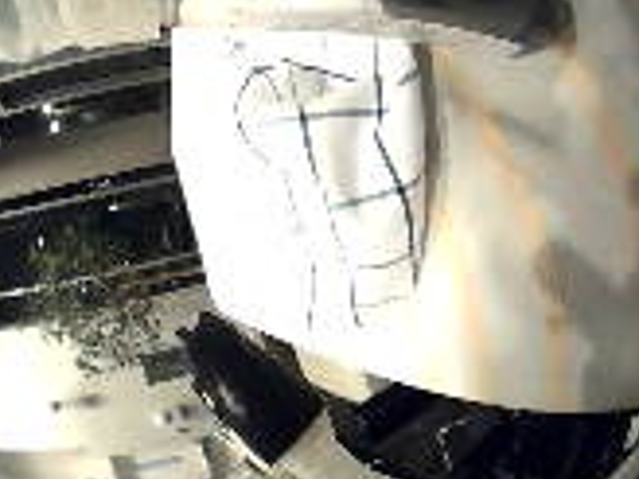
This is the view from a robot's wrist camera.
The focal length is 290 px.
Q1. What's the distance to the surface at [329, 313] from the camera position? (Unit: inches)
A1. Depth: 12.3 in.

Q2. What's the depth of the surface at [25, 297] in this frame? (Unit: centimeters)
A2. It's about 211.1 cm away.

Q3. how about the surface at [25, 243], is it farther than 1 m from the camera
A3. Yes

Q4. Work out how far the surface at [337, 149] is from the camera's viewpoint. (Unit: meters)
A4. Looks like 0.183 m.

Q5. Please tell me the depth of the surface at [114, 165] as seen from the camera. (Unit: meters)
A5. It's 1.971 m away.

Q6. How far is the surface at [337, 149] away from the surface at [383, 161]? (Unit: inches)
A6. Roughly 1.2 in in a straight line.

